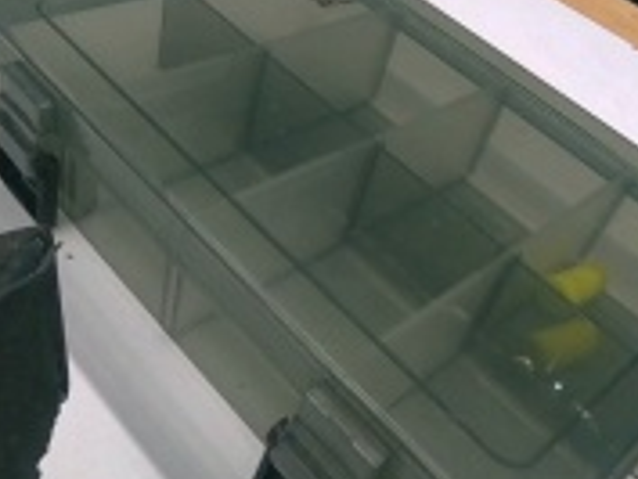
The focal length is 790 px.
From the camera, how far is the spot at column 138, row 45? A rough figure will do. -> about 0.26 m
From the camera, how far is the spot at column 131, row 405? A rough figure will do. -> about 0.19 m
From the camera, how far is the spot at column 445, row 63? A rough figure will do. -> about 0.26 m
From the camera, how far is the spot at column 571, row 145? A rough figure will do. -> about 0.24 m
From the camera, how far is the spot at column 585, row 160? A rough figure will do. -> about 0.24 m
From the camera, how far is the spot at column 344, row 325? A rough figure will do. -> about 0.16 m
